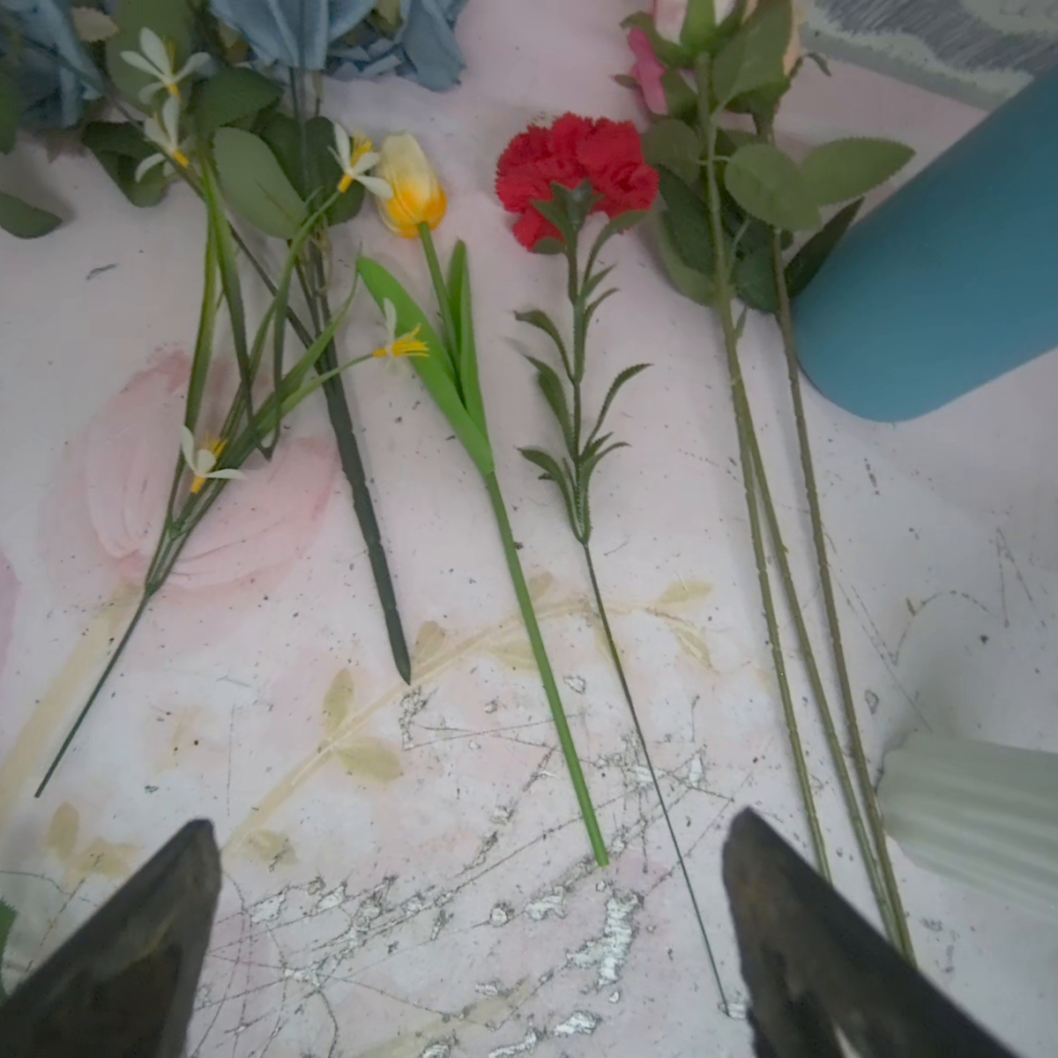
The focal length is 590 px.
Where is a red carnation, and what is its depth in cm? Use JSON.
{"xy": [592, 148], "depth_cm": 26.5}
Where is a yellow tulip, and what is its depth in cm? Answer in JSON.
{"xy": [416, 204], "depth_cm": 27.9}
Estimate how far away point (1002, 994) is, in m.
0.277
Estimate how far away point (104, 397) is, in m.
0.268
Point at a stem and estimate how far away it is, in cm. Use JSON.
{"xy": [510, 548], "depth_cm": 27.8}
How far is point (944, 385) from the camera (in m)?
0.279
